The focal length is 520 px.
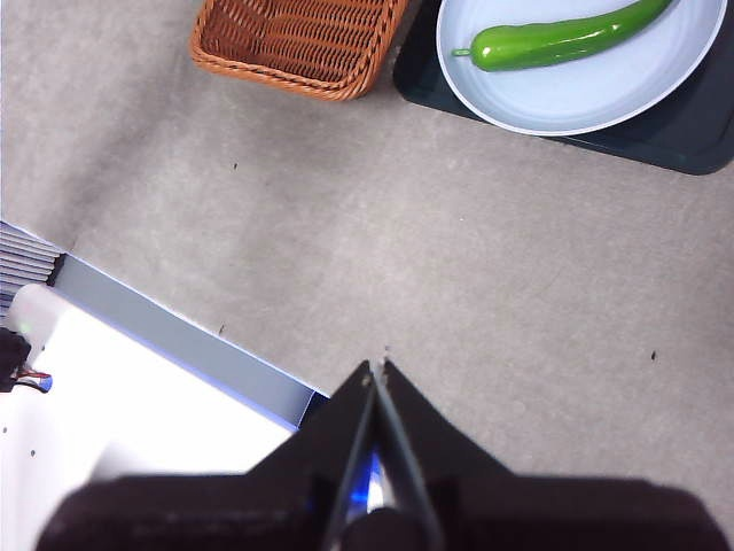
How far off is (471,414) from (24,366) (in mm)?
533

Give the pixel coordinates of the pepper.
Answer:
(559, 43)

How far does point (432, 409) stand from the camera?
0.334 ft

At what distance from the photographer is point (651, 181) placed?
36.2 cm

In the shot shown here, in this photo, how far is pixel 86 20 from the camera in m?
0.618

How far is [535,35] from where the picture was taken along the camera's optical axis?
1.232ft

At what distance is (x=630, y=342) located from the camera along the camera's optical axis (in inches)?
13.68

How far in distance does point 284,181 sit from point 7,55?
18.84 inches

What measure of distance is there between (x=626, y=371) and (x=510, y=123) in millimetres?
193

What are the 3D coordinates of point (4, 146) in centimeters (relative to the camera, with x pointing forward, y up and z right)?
(62.8, 15.5, -45.2)

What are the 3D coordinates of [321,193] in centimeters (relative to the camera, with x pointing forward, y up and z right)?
(45.6, 7.1, -4.8)

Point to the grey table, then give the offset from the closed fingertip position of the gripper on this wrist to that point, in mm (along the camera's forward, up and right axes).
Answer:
(493, 264), offset (267, 37, 88)

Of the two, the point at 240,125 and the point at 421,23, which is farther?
the point at 240,125

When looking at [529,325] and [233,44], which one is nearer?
[529,325]

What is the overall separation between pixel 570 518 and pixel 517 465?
0.333m

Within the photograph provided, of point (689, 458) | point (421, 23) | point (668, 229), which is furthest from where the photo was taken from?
point (421, 23)

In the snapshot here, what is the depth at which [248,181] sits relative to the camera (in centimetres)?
48.7

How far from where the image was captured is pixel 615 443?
340 millimetres

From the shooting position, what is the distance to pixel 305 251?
1.477ft
